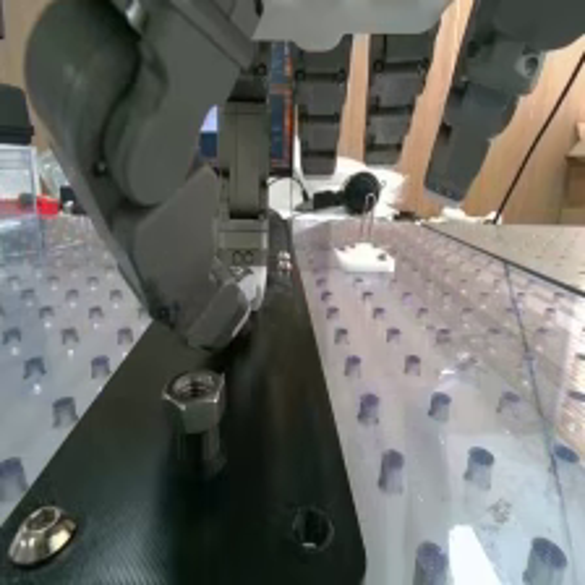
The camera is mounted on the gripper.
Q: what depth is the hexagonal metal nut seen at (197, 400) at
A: about 3.0in
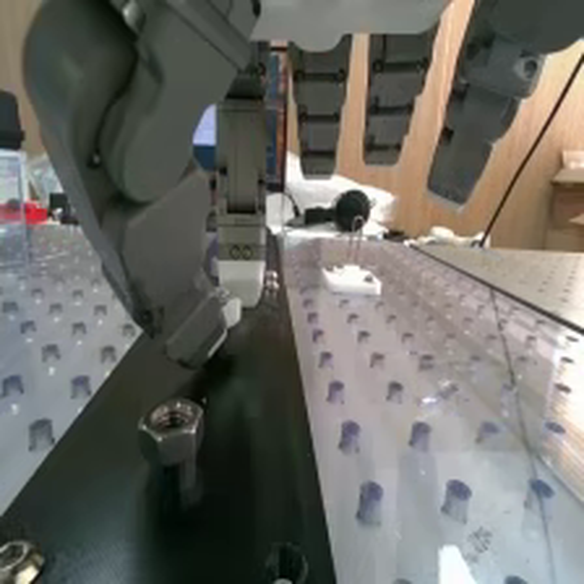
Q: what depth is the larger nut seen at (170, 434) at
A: about 3.0in
